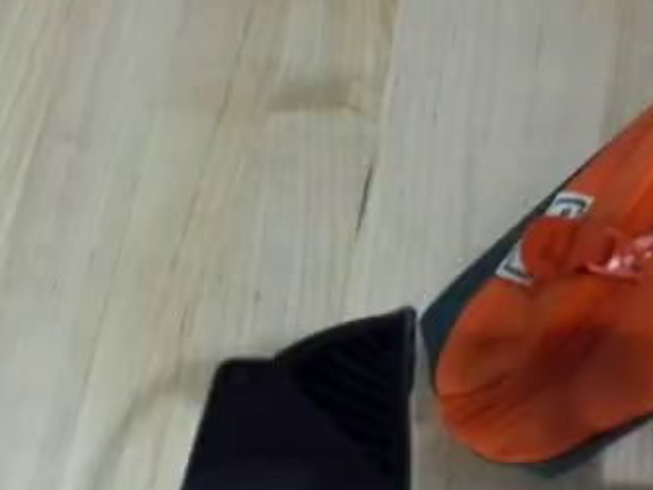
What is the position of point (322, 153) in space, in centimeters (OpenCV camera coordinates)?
(-0.1, -3.7, 29.8)

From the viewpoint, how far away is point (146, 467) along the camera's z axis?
0.272 metres

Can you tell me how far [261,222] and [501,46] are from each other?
12.5 centimetres

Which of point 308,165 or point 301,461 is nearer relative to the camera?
point 301,461

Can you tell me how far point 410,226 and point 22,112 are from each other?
170 mm

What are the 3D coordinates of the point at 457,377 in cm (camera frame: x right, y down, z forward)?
(4.2, 4.2, 22.2)

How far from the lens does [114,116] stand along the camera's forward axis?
12.41 inches

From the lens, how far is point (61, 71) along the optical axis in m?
0.325

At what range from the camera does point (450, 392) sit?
0.736 ft

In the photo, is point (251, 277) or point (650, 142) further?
point (251, 277)

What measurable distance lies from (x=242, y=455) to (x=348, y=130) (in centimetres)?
18.4

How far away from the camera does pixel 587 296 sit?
7.05 inches

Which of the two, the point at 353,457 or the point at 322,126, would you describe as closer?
the point at 353,457

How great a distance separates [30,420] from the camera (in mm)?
283

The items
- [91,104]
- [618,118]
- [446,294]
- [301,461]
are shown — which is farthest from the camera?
[91,104]

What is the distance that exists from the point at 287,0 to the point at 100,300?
14.9cm

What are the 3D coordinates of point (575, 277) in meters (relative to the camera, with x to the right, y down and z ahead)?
(0.064, 0.008, 0.178)

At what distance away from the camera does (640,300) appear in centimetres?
19.0

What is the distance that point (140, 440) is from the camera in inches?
10.84

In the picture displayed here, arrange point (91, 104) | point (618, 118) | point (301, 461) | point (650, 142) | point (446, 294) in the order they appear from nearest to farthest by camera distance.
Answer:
point (301, 461), point (650, 142), point (446, 294), point (618, 118), point (91, 104)

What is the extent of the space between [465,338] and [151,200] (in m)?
0.147

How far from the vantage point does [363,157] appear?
11.62 inches
